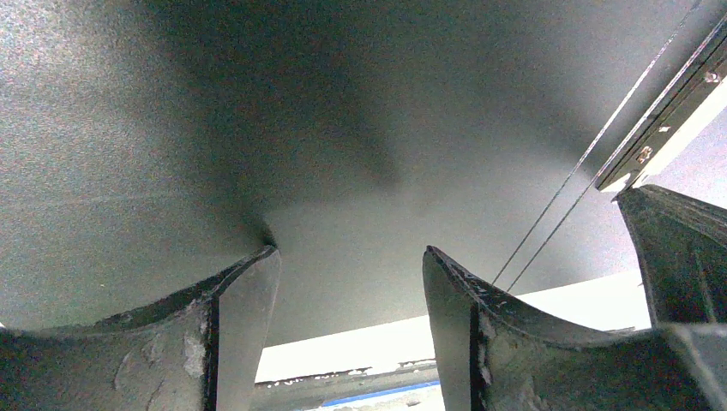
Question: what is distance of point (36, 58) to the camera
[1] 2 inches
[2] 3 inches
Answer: [2] 3 inches

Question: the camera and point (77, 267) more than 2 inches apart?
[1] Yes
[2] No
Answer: [1] Yes

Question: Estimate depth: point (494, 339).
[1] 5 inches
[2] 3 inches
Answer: [2] 3 inches

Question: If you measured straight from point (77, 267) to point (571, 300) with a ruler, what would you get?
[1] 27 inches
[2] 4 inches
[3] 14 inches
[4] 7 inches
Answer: [3] 14 inches

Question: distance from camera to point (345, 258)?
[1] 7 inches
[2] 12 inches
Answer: [1] 7 inches

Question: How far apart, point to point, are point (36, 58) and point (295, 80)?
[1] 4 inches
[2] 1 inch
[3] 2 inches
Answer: [3] 2 inches

